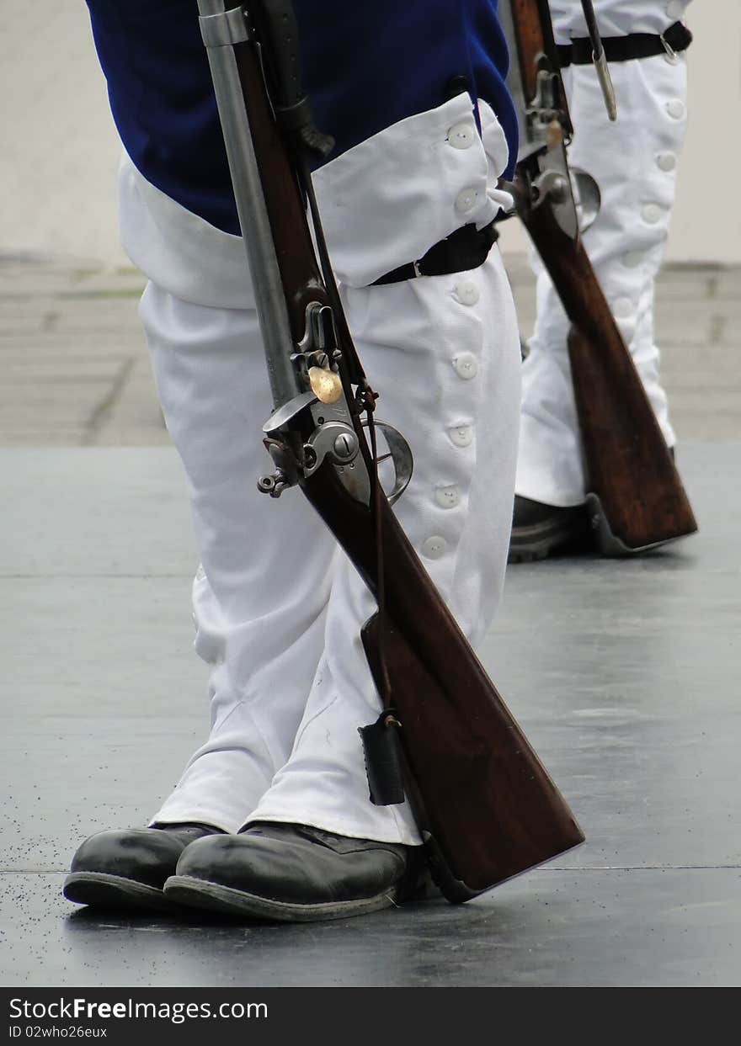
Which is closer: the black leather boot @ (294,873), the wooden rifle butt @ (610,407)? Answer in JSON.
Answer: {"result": "black leather boot"}
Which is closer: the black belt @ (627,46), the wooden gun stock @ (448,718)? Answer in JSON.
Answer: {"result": "wooden gun stock"}
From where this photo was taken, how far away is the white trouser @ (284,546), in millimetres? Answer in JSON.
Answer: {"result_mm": 2418}
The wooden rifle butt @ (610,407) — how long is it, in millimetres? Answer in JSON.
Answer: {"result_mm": 434}
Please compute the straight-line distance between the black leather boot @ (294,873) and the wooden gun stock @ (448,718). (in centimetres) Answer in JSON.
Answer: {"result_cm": 17.3}
